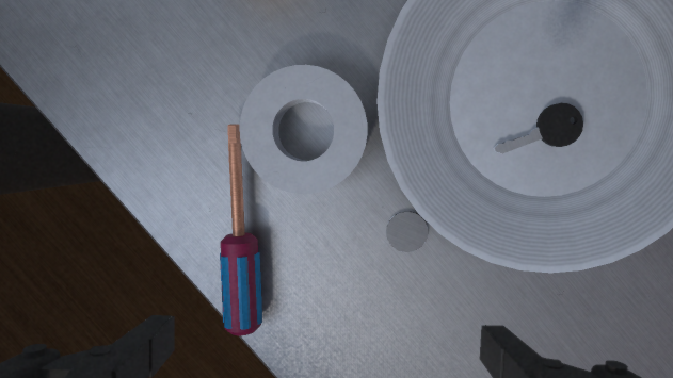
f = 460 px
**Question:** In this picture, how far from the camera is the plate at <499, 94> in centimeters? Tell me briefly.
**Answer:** About 24.3 centimetres from the camera.

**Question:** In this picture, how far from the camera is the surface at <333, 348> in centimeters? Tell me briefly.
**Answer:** About 26.5 centimetres from the camera.

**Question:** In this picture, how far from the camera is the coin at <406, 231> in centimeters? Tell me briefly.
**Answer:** About 25.4 centimetres from the camera.

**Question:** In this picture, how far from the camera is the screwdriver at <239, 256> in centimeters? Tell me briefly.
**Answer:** About 24.1 centimetres from the camera.

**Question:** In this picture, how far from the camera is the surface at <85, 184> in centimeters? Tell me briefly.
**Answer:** About 82.3 centimetres from the camera.

